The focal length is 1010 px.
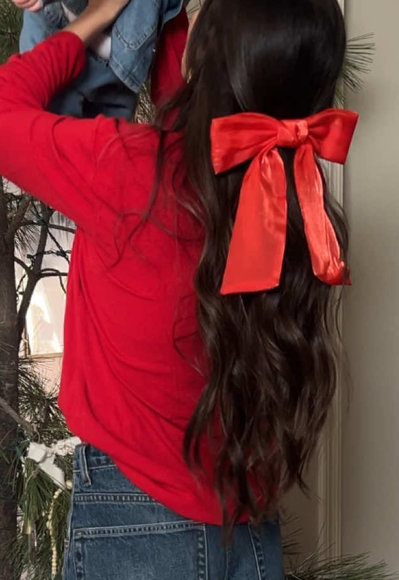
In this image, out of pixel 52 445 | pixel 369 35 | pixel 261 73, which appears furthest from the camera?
pixel 369 35

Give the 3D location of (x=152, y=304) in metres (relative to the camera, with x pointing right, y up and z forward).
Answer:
(-0.05, -0.01, 1.03)

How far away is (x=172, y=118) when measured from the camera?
1.05 m

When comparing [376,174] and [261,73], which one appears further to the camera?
[376,174]

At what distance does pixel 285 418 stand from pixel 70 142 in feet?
1.22

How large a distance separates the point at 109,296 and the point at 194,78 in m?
0.24

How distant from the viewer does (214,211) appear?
102 centimetres

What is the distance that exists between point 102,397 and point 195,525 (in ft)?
0.55

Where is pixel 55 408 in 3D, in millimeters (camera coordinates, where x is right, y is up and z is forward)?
(-204, -169, 1437)

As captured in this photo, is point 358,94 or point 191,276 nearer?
point 191,276

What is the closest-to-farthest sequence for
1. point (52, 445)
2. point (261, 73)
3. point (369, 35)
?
point (261, 73)
point (52, 445)
point (369, 35)

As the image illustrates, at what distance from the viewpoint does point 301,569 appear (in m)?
1.67

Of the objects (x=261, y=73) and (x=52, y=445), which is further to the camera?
(x=52, y=445)

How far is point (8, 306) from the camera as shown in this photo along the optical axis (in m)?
1.42

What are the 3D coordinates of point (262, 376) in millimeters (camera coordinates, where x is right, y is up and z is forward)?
(67, -90, 1057)

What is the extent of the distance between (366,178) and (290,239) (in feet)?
3.48

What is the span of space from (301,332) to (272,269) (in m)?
0.10

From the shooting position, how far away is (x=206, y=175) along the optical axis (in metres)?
1.01

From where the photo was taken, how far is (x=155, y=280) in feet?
3.39

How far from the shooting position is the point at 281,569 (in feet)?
3.86

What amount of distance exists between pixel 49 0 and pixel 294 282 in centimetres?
39

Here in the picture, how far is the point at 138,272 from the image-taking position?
3.37 feet

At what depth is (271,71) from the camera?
1.00 m
